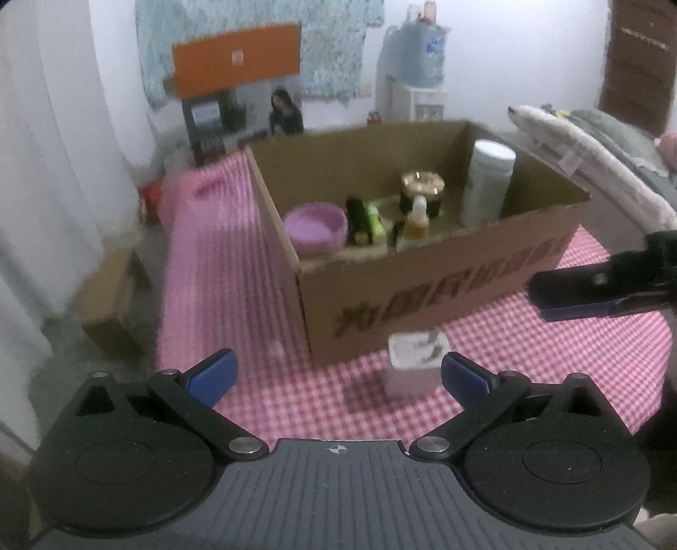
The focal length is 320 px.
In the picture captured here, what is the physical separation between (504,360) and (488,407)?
207mm

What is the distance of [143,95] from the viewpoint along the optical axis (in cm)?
120.3

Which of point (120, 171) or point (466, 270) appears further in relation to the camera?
point (120, 171)

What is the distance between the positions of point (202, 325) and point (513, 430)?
28.0 centimetres

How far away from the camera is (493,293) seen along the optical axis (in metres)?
0.274

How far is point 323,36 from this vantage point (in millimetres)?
1337

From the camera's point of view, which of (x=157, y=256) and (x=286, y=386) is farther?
(x=157, y=256)

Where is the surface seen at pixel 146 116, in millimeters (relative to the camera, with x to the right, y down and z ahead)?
(-1004, -848, 1262)

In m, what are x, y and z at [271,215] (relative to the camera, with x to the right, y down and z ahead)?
(-0.046, -0.043, 0.208)

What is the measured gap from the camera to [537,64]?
1.574 meters

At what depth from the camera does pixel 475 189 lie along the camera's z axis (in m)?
0.333

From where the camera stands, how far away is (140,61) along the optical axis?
110.8 centimetres

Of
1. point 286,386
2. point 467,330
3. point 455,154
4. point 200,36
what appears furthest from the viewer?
point 200,36

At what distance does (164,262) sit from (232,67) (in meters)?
0.724

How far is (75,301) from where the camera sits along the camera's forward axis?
906 millimetres

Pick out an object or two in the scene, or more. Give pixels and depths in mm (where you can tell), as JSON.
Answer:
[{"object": "purple bowl", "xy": [315, 226], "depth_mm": 369}, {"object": "water dispenser", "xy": [417, 71]}, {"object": "white plug adapter", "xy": [414, 367], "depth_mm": 199}, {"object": "gold-lidded dark jar", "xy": [422, 190]}, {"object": "pink checked cloth", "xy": [211, 275], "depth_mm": 326}, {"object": "small cardboard box", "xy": [112, 300], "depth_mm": 684}]

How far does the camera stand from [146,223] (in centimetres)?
117.8

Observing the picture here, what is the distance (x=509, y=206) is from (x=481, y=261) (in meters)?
0.194
